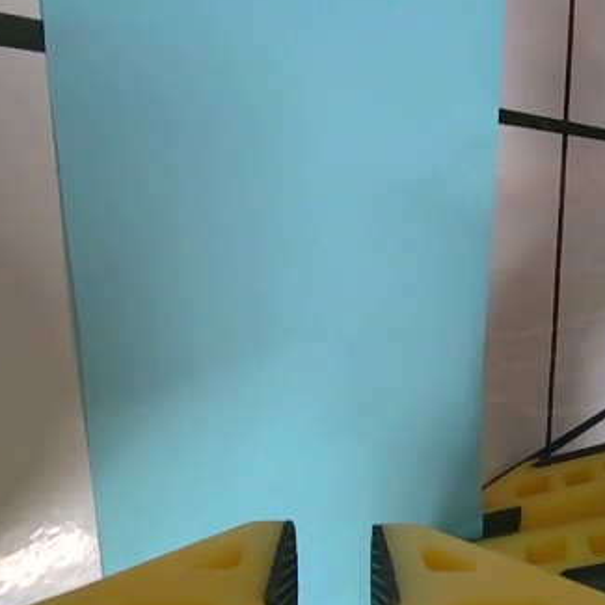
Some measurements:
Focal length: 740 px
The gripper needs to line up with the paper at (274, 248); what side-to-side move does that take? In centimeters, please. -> left by 1.0
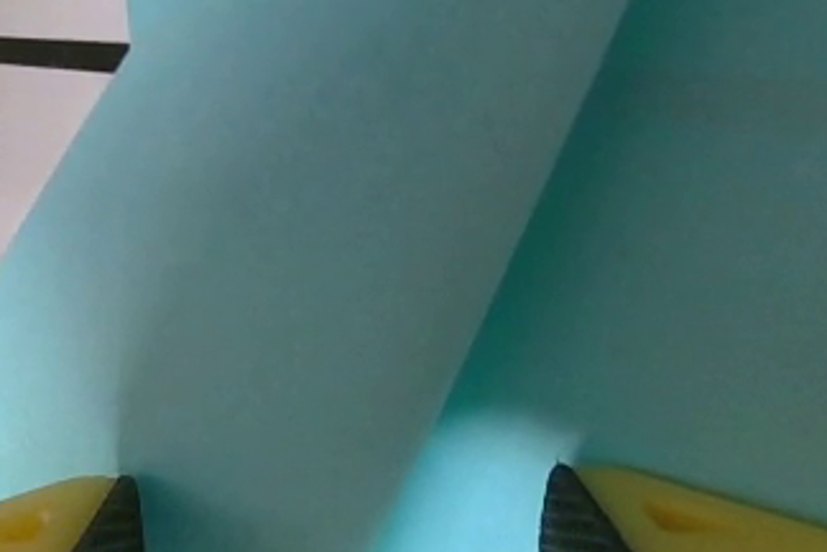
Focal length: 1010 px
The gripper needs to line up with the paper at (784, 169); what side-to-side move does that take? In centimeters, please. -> right by 3.2
